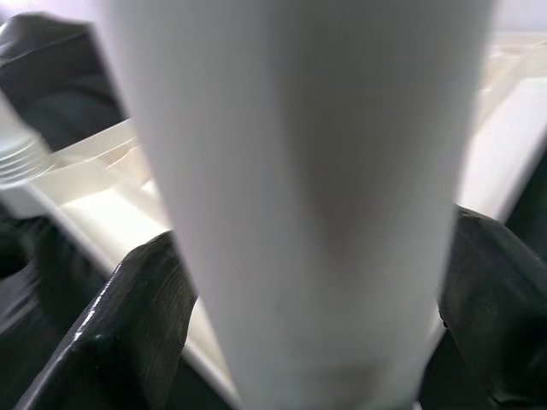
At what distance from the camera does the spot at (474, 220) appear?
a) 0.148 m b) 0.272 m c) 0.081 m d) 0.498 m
c
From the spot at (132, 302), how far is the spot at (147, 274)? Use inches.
0.3 in
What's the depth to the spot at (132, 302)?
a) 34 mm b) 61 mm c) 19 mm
b
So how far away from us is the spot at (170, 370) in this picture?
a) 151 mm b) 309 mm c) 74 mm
c
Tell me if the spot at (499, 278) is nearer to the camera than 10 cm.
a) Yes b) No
a
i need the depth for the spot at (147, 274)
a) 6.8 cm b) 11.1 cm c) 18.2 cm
a
